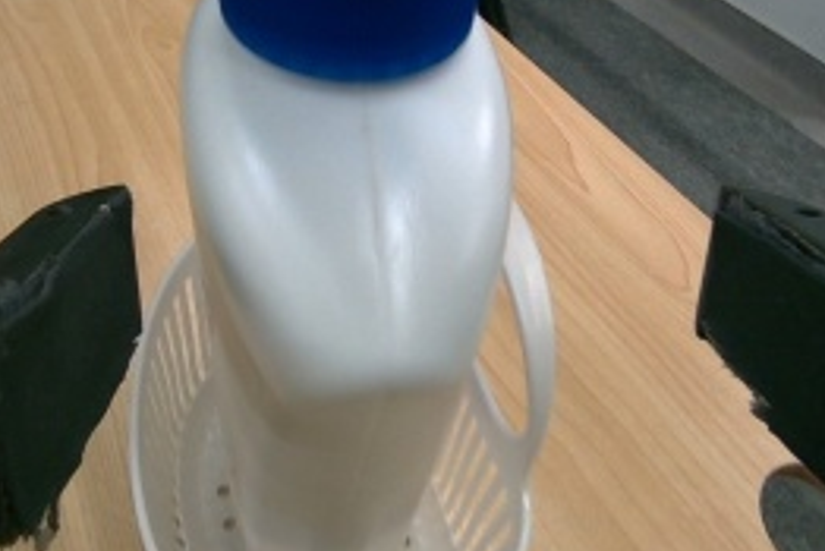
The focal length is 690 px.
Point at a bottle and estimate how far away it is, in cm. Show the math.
Position in the image: (347, 124)
Edges: (190, 179), (508, 179)
Span in the image = 508 - 190 = 318 px
Actual span ≈ 4.3 cm
Distance from the camera = focal length · actual span / span in the image = 690 · 4.3 / 318 = 9.3 cm
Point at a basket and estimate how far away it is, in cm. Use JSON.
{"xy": [473, 517], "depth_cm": 20.6}
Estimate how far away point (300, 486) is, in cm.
11.6
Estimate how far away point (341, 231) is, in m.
0.084
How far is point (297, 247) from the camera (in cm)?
8.4
